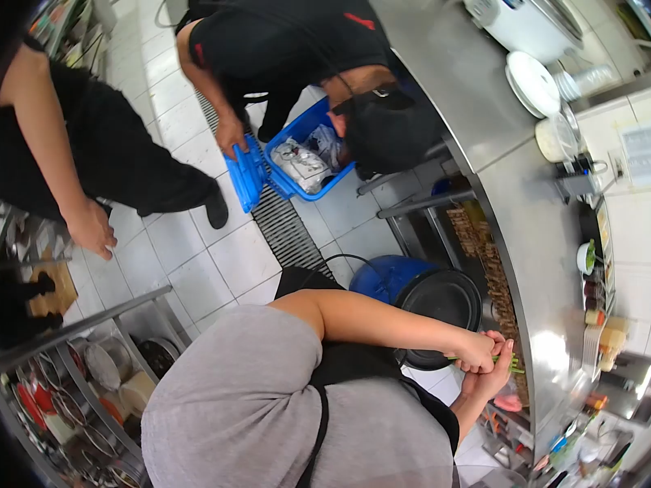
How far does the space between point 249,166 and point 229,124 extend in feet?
0.465

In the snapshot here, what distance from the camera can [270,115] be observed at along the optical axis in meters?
1.046

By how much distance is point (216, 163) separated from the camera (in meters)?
1.222

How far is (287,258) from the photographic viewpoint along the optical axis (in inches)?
51.14

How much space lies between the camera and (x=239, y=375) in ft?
0.485

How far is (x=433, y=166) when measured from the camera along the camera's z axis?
4.657 ft

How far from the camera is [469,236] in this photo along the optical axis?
0.670 m

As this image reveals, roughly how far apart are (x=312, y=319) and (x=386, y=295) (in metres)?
0.564

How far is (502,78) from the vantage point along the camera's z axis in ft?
1.623

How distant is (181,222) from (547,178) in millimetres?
1624

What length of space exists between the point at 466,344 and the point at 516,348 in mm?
616

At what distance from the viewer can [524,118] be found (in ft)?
1.594

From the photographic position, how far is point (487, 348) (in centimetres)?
27.3

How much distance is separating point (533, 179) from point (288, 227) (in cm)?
112.1

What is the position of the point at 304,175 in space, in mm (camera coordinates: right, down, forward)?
(-76, -244, 869)

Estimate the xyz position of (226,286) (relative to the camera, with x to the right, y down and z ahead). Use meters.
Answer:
(-0.520, 0.222, 1.232)

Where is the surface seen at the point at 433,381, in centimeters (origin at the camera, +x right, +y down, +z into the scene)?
(74.8, 98.0, 145.7)
